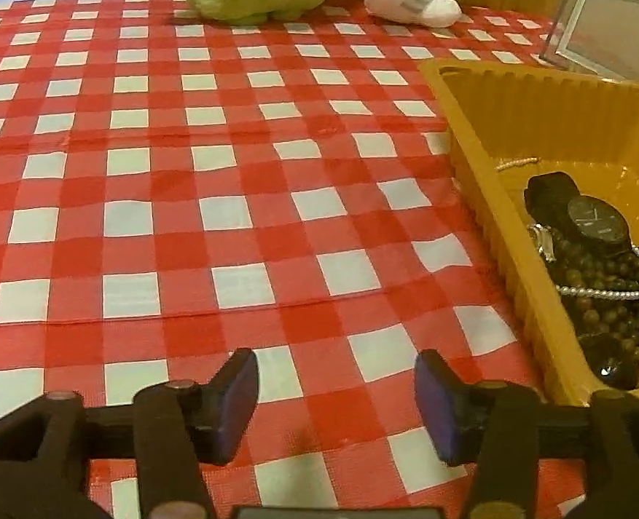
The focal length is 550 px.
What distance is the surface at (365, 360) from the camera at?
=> 0.239m.
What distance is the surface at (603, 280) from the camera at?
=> 0.255m.
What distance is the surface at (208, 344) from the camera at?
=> 0.233m.
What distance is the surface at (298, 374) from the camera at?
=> 0.229m.
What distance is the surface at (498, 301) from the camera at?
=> 0.272m.
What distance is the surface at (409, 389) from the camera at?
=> 0.230m.
